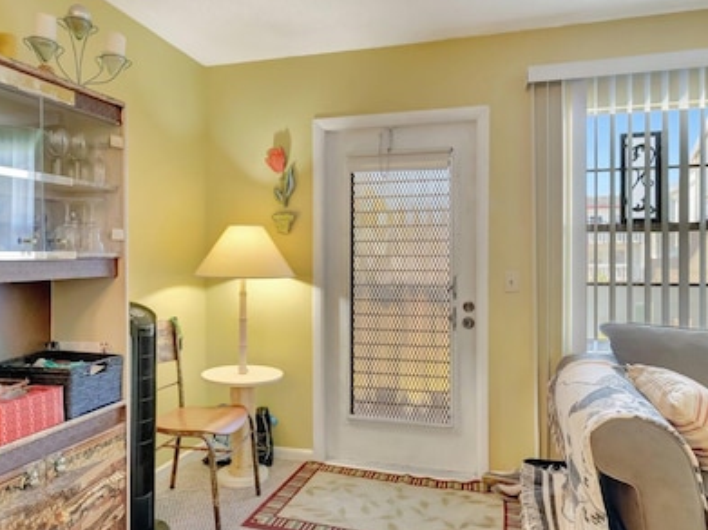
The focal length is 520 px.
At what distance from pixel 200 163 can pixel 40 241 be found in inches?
58.3

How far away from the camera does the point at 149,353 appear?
2236 millimetres

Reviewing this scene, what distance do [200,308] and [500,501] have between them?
2006mm

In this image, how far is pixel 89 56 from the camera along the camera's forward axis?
240 cm

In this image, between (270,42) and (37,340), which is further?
(270,42)

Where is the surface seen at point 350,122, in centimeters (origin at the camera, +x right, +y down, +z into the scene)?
(-2, -82, 298)

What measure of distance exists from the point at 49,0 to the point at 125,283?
49.0 inches

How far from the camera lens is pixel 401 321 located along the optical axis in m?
2.96

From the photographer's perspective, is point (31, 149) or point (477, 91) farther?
point (477, 91)

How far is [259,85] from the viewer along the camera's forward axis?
3.15 meters

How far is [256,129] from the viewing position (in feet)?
10.4

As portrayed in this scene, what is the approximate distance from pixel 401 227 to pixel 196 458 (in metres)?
1.84

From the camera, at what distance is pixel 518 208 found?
2.76 meters

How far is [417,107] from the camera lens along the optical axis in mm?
2893

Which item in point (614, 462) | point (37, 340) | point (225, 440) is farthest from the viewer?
point (225, 440)

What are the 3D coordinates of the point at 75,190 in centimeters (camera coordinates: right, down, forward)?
(-108, -29, 202)

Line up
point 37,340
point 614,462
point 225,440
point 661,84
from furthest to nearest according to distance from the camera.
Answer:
point 225,440 > point 661,84 > point 37,340 > point 614,462

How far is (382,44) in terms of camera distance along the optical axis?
292 centimetres

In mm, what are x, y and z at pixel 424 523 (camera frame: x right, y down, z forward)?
(324, 1185, 2351)

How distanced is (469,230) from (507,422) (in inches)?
41.9

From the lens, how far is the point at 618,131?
2608 millimetres

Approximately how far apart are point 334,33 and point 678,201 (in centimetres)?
197
